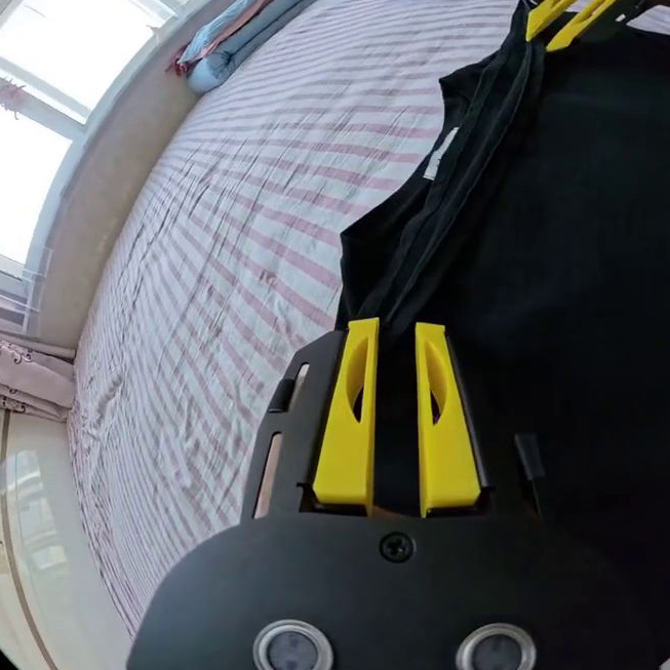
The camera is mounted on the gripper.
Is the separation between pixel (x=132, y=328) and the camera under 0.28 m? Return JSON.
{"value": false}

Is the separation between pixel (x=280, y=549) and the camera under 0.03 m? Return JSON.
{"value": false}

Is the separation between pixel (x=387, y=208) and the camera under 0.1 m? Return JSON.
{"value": false}

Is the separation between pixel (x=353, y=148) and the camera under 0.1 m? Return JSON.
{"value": false}

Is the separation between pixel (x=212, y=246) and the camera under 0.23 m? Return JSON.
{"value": false}

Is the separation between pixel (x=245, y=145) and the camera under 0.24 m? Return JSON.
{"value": false}

